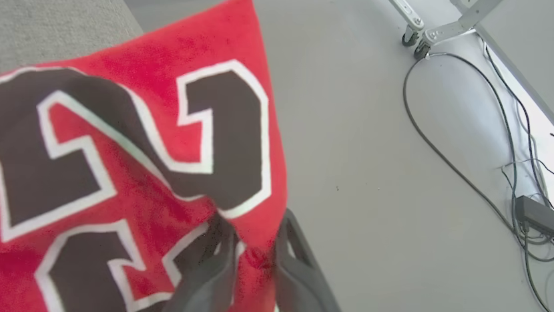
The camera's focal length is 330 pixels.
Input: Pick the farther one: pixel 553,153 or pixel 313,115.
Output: Pixel 553,153
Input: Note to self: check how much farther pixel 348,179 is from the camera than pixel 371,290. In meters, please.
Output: 0.060 meters
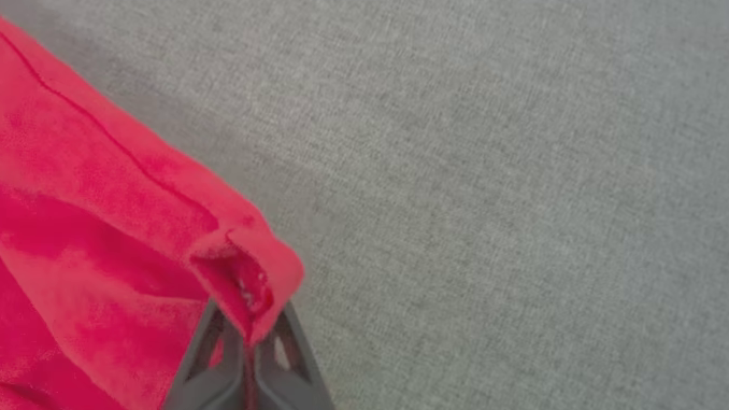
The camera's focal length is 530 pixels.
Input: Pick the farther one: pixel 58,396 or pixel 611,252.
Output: Pixel 611,252
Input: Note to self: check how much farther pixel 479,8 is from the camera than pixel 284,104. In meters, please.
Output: 0.037 meters
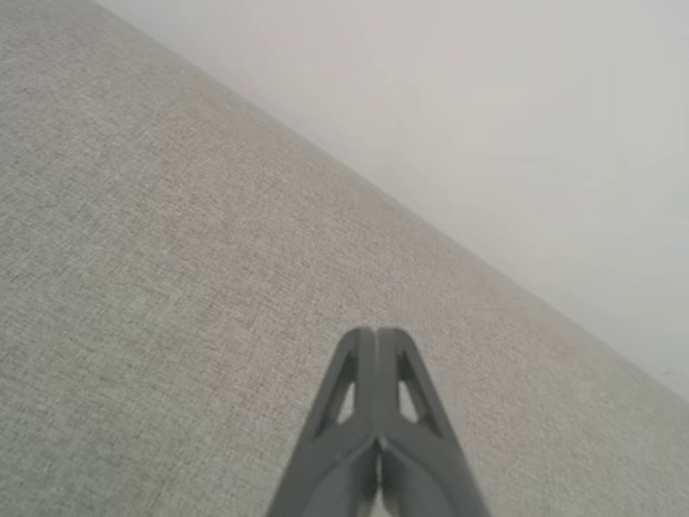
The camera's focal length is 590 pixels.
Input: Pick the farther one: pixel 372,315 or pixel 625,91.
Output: Pixel 625,91
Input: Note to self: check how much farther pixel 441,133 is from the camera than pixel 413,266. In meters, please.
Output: 0.223 meters
